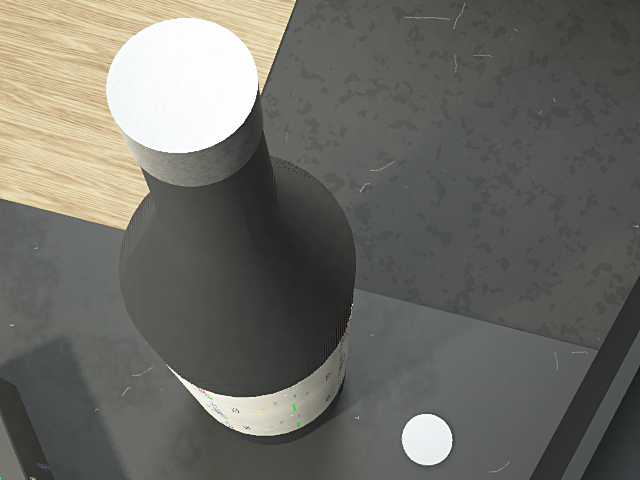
Of the coin @ column 427, row 439 and the point at column 239, row 393, the more remote from the camera is the coin @ column 427, row 439.
As the crow flies, the coin @ column 427, row 439 to the bottle @ column 229, row 238 is 26.0 cm.
The point at column 534, row 427 is farther from the camera than the bottle @ column 229, row 238 by 23.1 cm.
The point at column 324, row 413 is at a depth of 42.5 cm.
